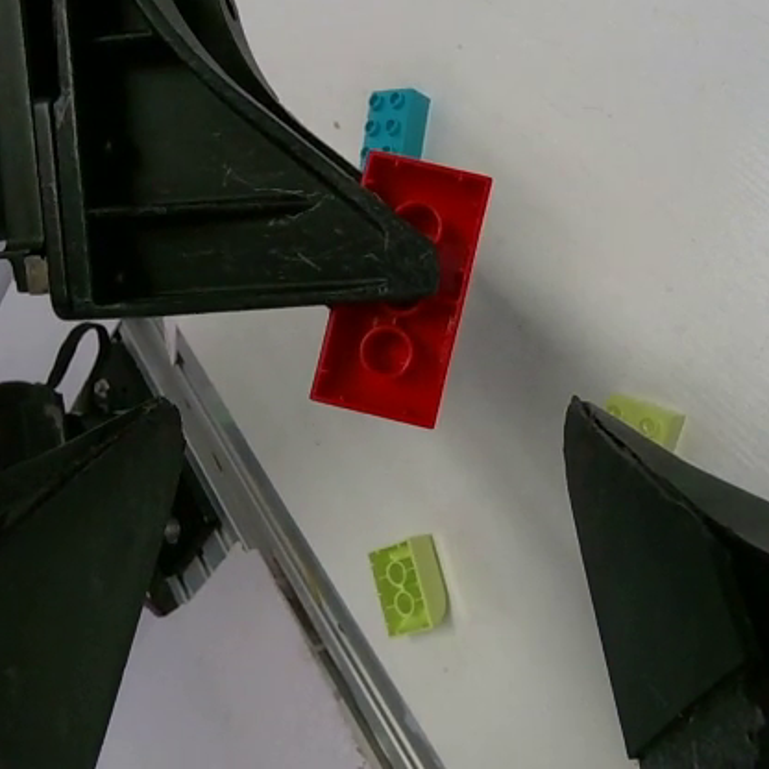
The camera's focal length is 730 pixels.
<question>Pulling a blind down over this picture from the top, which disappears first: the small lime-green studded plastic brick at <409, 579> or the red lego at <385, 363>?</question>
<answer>the red lego</answer>
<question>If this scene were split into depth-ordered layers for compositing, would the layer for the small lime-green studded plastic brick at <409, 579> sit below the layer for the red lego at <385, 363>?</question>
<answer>yes</answer>
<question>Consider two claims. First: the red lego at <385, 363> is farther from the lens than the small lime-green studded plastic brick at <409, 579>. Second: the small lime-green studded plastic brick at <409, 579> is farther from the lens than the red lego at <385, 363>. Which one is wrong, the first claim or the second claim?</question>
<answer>the first claim</answer>
